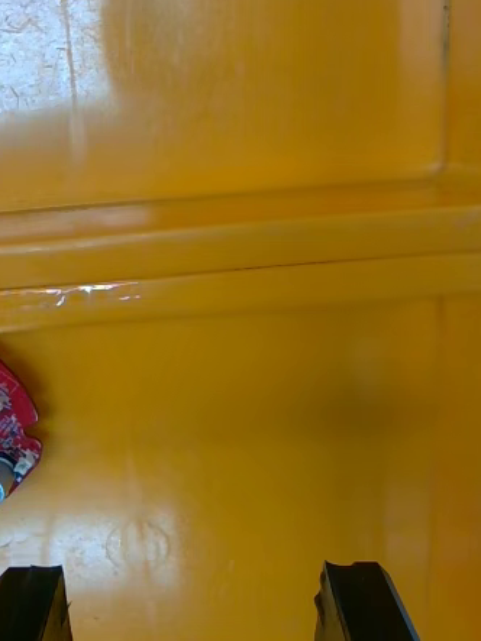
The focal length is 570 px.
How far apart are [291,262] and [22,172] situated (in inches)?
4.89

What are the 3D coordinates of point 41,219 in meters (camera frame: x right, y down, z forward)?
(-0.079, -0.040, 0.221)

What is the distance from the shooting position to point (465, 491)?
0.856 feet

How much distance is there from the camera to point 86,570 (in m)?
0.289

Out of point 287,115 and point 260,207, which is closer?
point 260,207

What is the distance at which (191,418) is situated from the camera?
27.0 cm

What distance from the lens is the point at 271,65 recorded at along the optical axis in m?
0.230

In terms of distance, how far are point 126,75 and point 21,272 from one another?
9.8 cm

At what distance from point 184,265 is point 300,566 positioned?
193mm

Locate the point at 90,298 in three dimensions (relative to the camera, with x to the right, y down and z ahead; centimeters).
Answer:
(-4.9, -0.7, 18.4)

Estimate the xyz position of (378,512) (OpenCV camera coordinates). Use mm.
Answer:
(70, 98, 294)

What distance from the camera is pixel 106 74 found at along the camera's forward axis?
224 millimetres

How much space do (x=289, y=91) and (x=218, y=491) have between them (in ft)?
0.614

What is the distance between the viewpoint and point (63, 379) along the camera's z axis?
0.258 m

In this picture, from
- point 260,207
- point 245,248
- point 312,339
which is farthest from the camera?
point 312,339

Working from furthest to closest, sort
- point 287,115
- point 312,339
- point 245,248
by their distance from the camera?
point 312,339 > point 287,115 > point 245,248

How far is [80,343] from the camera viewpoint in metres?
0.254

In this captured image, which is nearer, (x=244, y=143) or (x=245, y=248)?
(x=245, y=248)

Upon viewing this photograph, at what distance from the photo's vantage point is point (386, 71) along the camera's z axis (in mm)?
235

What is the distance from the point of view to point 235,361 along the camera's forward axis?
0.264 m

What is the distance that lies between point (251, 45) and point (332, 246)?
99 mm

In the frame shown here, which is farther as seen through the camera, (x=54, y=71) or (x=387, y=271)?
(x=54, y=71)

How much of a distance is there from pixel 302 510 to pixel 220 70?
0.210 m
